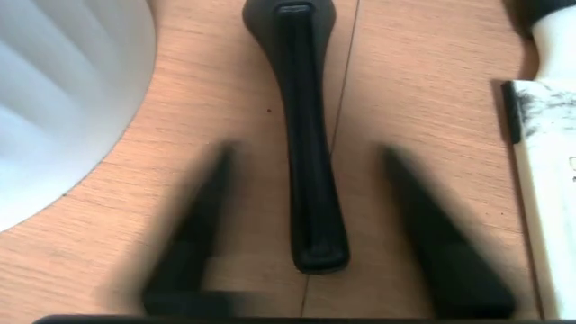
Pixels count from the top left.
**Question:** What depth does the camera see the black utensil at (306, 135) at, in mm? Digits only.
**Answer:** 107

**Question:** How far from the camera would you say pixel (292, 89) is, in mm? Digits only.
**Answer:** 111

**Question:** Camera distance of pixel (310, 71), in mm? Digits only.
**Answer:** 112

